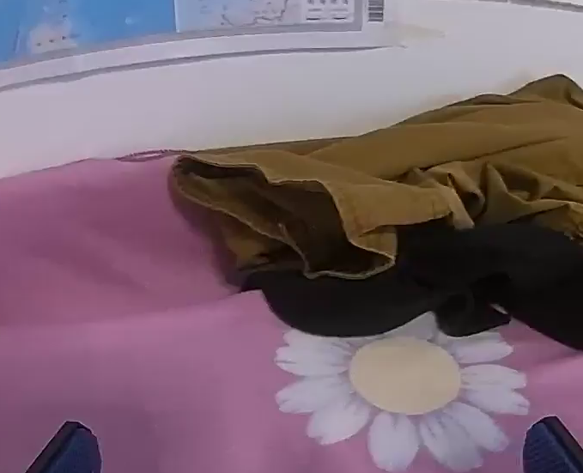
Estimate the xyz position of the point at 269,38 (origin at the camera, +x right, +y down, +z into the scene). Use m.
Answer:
(-0.018, -0.151, 0.384)

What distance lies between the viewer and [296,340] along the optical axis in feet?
1.001

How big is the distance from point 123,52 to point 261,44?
0.104m

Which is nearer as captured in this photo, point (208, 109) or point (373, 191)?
point (373, 191)

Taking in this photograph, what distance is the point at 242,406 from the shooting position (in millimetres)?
265

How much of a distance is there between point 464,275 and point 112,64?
0.950 feet

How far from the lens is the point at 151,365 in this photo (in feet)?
0.953

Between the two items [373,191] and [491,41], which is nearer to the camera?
[373,191]

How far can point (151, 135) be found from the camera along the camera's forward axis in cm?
40.1

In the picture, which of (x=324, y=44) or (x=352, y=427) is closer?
(x=352, y=427)

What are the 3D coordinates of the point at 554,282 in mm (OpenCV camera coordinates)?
(164, 27, 302)

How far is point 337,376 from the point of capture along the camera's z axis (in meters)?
0.281

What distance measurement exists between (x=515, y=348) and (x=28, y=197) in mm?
365

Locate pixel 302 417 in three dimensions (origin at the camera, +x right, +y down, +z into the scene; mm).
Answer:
(5, 91, 258)

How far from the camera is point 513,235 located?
298mm

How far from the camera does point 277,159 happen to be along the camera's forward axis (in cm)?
33.4

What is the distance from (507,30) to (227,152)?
0.260 metres

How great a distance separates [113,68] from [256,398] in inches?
10.36

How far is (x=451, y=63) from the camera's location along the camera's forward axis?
41.4cm

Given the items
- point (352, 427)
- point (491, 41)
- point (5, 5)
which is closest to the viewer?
point (352, 427)

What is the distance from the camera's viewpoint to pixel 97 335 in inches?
12.17

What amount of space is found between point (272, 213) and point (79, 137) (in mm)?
172

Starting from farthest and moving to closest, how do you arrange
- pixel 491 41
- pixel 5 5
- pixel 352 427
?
pixel 491 41, pixel 5 5, pixel 352 427
